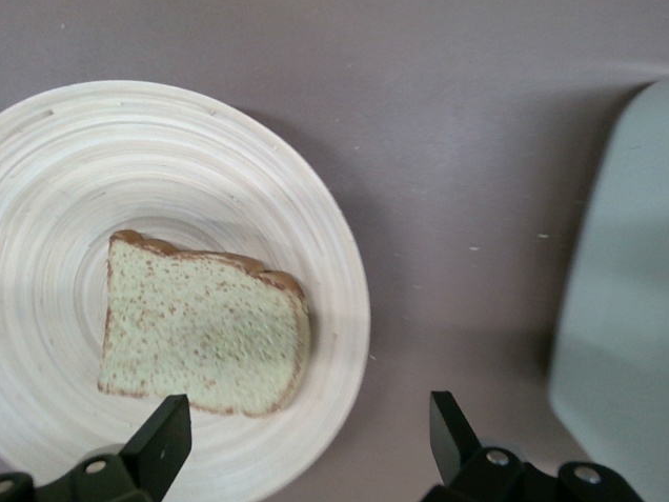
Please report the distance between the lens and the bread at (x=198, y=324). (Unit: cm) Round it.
Maybe 28cm.

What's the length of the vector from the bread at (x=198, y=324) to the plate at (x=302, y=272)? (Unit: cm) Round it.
They're about 8cm apart.

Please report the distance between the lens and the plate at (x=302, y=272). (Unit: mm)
That's 273mm.

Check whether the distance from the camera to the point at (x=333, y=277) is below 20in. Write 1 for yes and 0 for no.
1

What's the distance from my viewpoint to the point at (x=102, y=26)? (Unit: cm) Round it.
Its depth is about 28cm.

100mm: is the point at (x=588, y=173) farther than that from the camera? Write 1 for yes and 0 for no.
1

